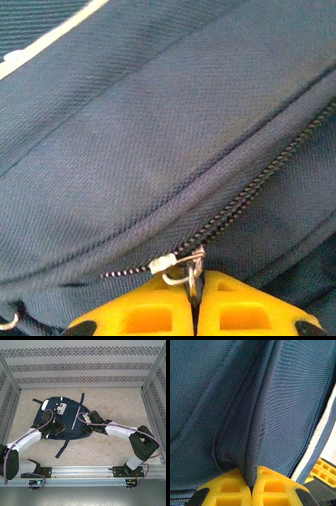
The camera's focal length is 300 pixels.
- more distant of the point at (234, 309) / the point at (319, 157): The point at (319, 157)
- depth reading for the point at (151, 330): 7.1 centimeters
- line length the point at (135, 182) to the point at (319, 157): 6.2 centimeters
- the point at (238, 157) z distance from camera: 7.3 centimeters
